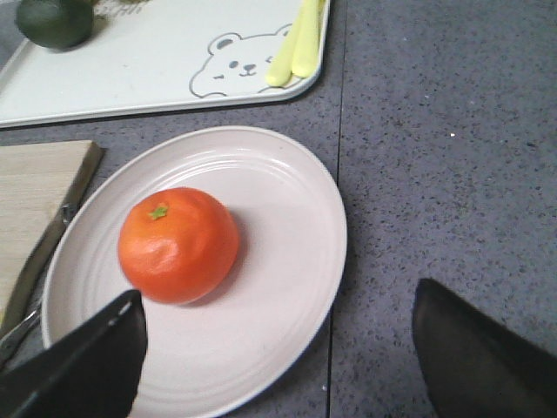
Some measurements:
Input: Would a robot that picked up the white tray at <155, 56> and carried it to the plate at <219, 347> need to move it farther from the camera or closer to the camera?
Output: closer
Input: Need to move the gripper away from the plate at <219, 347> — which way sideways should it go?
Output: right
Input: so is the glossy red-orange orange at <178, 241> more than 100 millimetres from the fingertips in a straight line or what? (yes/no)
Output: yes
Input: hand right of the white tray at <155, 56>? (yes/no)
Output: yes
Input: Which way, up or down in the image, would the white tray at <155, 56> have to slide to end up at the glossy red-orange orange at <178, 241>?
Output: down
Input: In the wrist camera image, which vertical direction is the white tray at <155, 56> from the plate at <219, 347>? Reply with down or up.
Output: up
